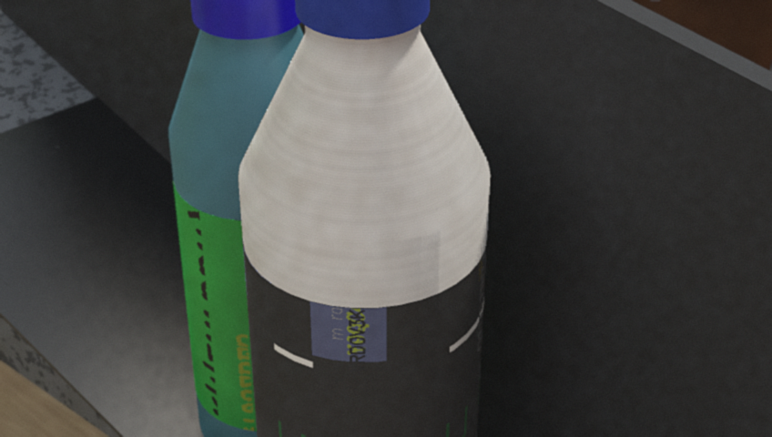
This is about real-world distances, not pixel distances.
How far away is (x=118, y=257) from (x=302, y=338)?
0.685 ft

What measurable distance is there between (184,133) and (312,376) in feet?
0.269

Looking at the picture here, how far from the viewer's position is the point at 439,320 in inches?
12.81

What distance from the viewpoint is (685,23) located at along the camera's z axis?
541 mm

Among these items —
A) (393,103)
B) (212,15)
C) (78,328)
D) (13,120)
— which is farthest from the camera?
(13,120)

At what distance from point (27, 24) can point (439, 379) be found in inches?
15.83

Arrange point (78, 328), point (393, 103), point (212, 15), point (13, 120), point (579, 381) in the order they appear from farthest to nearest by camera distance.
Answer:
point (13, 120)
point (78, 328)
point (579, 381)
point (212, 15)
point (393, 103)

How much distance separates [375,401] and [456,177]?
61 mm

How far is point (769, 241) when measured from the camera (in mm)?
297

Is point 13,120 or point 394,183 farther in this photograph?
point 13,120

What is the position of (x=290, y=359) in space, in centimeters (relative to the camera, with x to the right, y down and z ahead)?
(-2.3, 3.4, 33.2)

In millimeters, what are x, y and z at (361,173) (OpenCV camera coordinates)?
(-5, -10, 303)

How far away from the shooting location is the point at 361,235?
305 millimetres

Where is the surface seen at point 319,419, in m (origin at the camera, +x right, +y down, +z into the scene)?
(-0.016, 0.050, 0.339)

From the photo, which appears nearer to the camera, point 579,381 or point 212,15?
point 212,15

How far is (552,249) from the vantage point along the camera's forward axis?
36.5 centimetres

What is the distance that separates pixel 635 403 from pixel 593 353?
0.059 ft

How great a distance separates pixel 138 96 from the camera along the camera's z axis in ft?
1.890

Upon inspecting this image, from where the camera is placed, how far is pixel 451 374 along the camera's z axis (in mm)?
339

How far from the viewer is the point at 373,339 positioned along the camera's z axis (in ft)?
1.054

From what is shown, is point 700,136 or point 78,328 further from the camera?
point 78,328

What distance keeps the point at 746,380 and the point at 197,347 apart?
6.71 inches

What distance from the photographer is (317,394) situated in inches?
13.16
